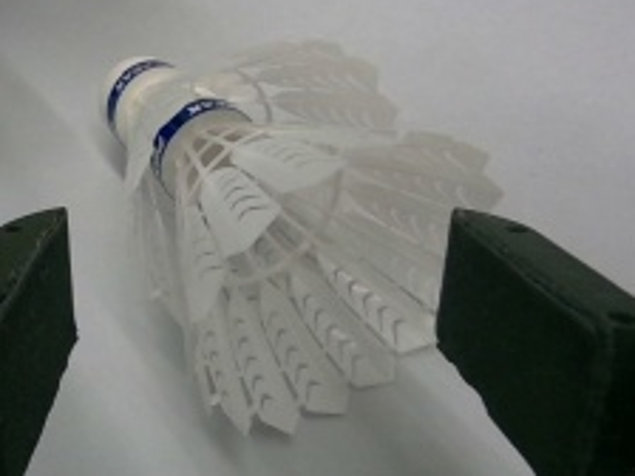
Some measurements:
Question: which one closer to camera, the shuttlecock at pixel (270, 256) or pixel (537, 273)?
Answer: Pixel (537, 273)

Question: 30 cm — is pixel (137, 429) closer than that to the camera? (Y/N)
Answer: Y

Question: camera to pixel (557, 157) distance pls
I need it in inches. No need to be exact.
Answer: 7 in

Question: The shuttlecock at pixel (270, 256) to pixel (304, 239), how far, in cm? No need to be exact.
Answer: 1 cm

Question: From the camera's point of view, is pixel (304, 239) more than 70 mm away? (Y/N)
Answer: Y

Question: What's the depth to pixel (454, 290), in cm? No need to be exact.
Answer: 10 cm

